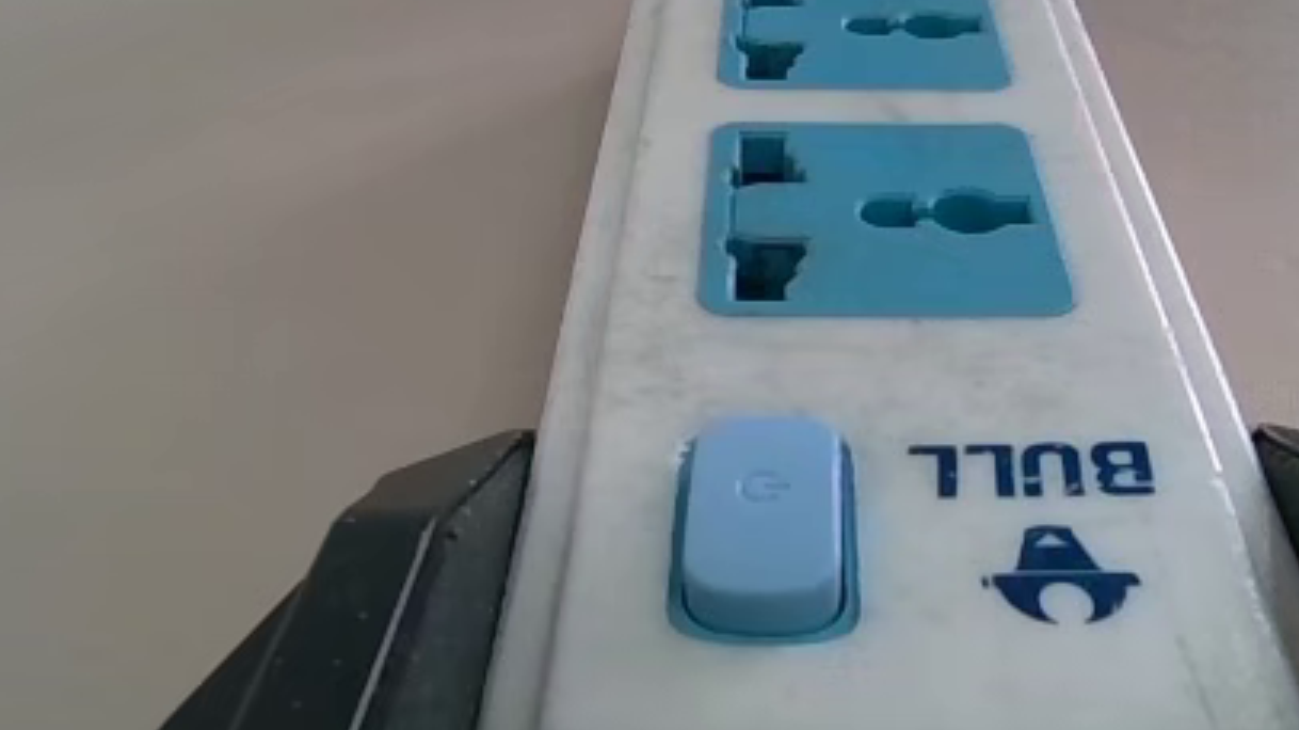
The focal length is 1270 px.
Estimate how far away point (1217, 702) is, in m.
0.077
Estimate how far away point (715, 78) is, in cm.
14.0
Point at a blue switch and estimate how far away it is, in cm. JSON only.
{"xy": [759, 571], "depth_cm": 8.1}
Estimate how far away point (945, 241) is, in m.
0.115
